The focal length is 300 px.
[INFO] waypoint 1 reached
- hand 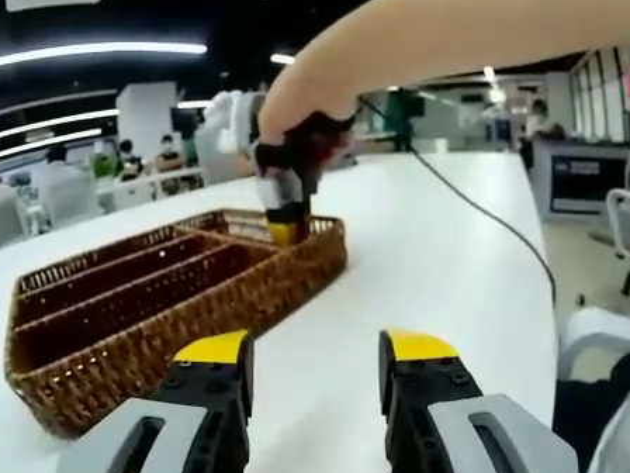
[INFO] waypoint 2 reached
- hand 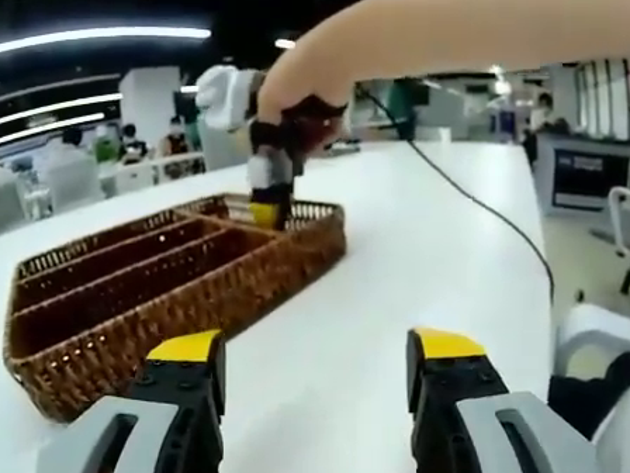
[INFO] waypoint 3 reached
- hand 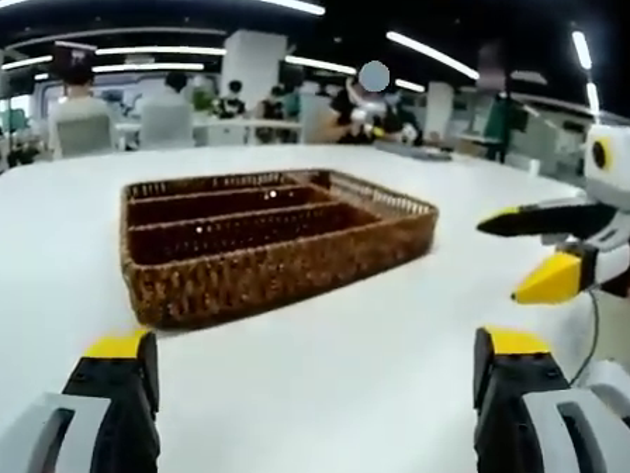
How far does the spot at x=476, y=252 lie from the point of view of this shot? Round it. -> Approximately 0.36 metres.
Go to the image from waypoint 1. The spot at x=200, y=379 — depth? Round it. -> Approximately 0.08 metres.
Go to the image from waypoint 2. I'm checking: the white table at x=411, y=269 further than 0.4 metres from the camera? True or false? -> False.
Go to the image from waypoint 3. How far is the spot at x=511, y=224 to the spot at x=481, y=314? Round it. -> Approximately 0.09 metres.
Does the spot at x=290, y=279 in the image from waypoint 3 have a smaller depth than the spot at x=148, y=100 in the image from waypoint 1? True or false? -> True.
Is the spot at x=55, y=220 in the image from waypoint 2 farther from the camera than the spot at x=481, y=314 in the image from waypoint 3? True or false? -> True.
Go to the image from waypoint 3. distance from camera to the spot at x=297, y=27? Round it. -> Approximately 3.61 metres.
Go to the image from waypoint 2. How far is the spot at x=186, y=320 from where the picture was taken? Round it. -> Approximately 0.18 metres.
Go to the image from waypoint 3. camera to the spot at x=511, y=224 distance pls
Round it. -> Approximately 0.24 metres.
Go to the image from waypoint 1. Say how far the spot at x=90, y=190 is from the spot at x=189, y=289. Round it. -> Approximately 2.11 metres.
